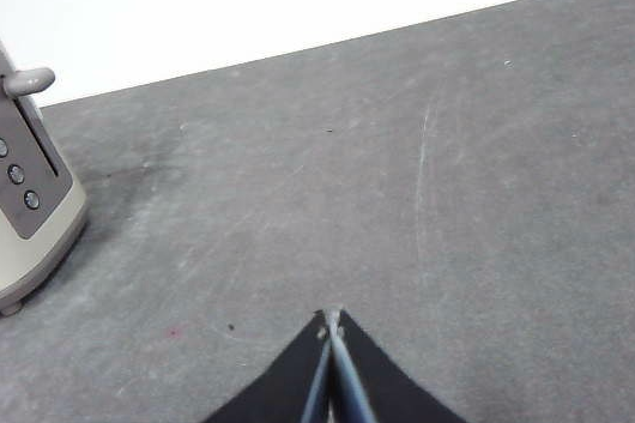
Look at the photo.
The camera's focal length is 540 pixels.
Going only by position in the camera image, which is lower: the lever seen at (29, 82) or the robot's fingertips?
The robot's fingertips.

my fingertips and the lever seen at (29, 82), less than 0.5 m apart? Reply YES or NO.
YES.

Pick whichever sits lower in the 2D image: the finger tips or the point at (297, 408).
The point at (297, 408).

